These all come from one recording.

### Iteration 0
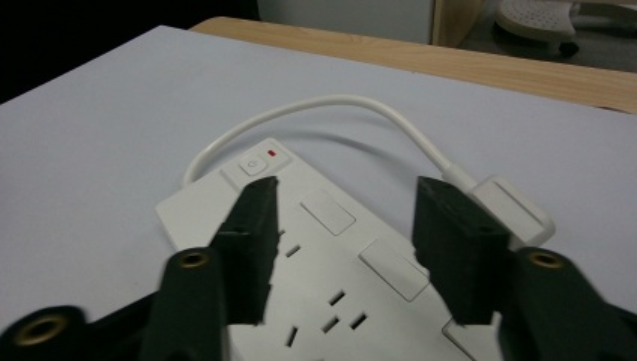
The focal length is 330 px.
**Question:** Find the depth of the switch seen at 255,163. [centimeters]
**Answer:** 19.7 centimeters

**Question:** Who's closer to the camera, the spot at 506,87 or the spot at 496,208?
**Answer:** The spot at 496,208

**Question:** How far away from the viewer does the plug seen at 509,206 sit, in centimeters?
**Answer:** 13.8 centimeters

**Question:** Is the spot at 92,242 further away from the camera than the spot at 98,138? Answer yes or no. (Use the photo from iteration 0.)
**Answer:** No


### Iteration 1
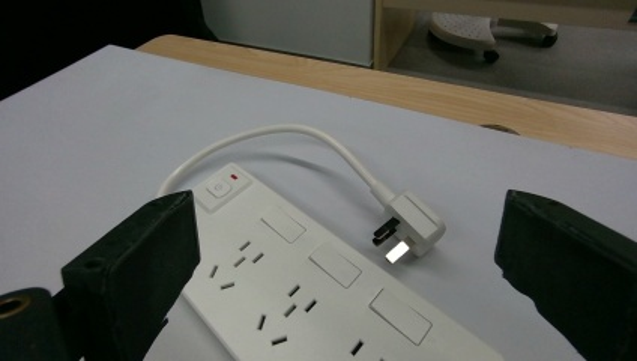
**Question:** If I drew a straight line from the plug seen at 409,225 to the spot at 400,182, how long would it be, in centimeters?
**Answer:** 7.1 centimeters

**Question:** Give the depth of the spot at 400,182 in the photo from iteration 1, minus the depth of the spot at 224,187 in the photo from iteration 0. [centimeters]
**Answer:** 6.9 centimeters

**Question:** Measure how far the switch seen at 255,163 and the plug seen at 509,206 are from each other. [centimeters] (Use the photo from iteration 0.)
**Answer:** 13.4 centimeters

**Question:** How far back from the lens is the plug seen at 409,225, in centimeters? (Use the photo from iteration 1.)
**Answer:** 19.2 centimeters

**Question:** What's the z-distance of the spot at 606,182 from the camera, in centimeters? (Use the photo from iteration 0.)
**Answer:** 18.1 centimeters

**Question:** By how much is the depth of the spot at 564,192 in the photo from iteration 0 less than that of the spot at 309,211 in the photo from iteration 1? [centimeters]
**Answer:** 6.5 centimeters

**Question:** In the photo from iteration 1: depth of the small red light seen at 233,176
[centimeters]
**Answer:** 24.1 centimeters

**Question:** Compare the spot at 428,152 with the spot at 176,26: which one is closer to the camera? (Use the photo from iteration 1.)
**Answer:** The spot at 428,152

